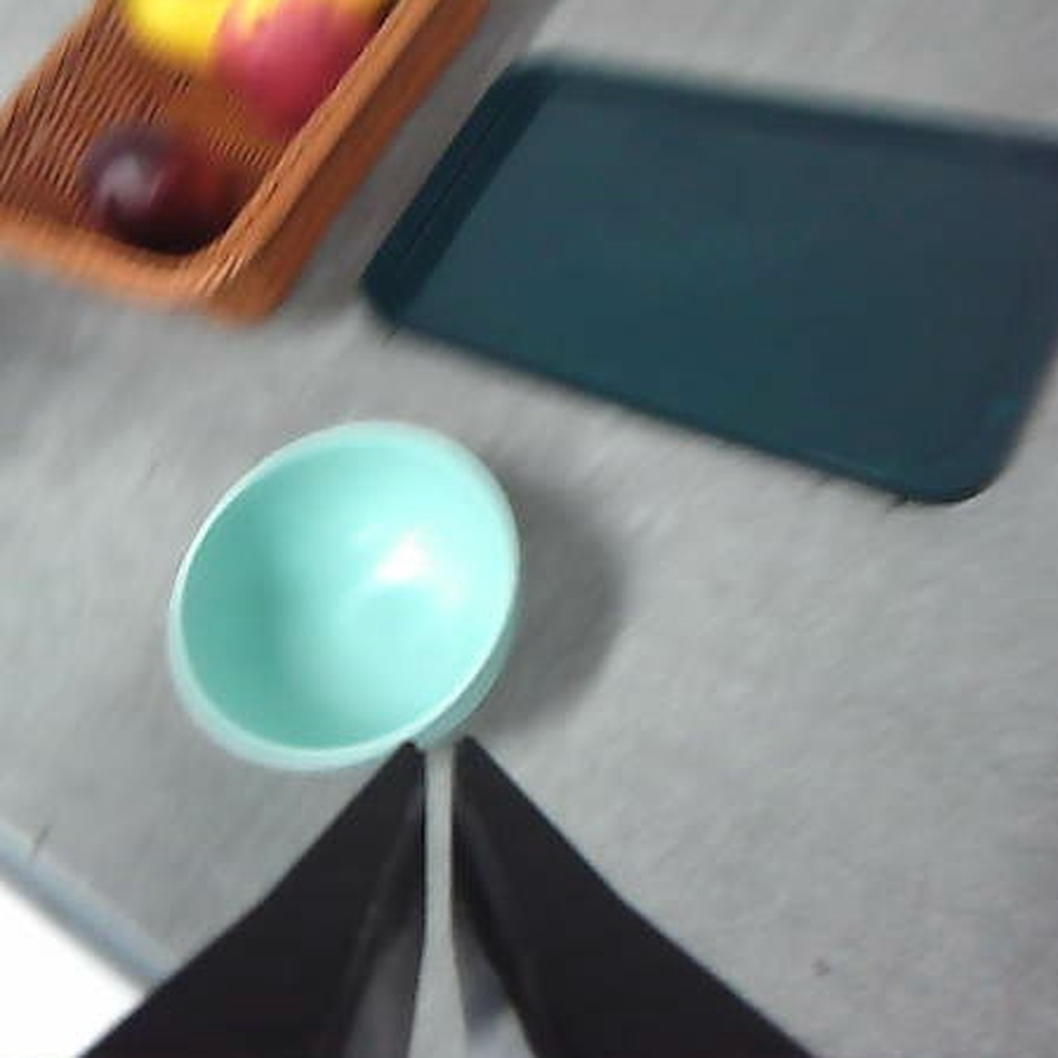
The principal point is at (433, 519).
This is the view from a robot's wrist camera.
Query: Hey, could you tell me where the red apple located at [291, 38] sits relative to the gripper camera? Give me x, y, z in inches, with the axes defined as x right, y down, z forward.
Result: -2.4, -8.3, 18.3
